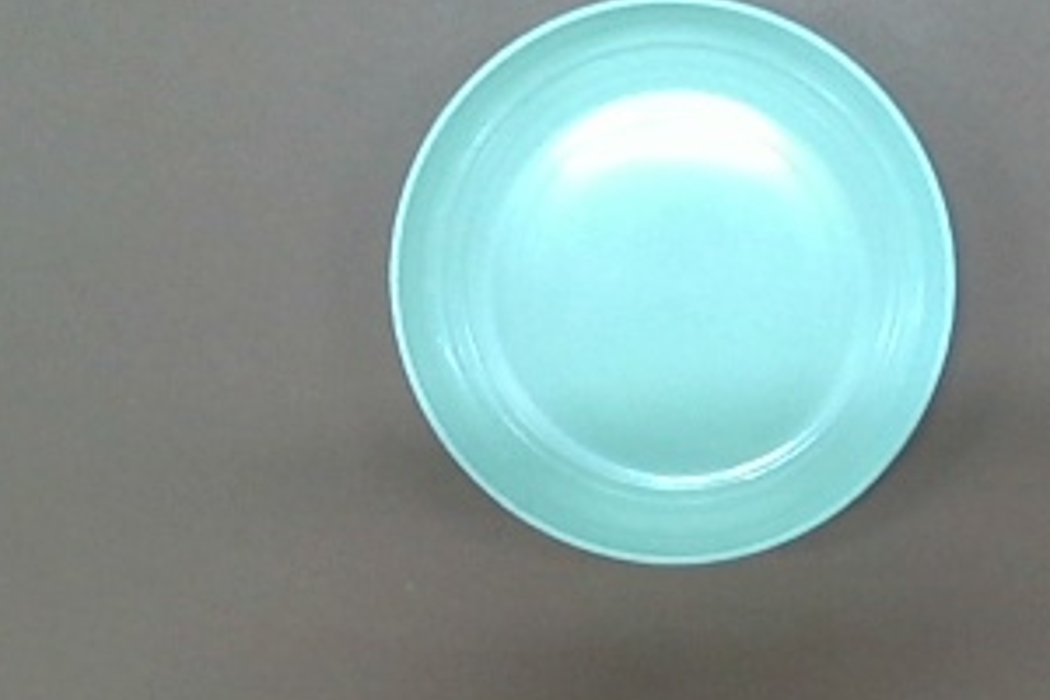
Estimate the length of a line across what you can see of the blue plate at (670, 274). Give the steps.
Real size: about 19.6 cm
Opposite edges: (393, 280), (953, 280)
Size in pixels = 953 - 393 = 560 px
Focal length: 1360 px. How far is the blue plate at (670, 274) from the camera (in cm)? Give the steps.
Distance from the camera = focal length * real size / size in pixels = 1360 * 19.6 / 560 = 47.6 cm
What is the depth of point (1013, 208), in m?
0.486
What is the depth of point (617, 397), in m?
0.501
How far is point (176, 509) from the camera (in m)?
0.526
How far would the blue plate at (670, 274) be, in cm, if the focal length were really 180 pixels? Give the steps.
Distance from the camera = focal length * real size / size in pixels = 180 * 19.6 / 560 = 6.3 cm
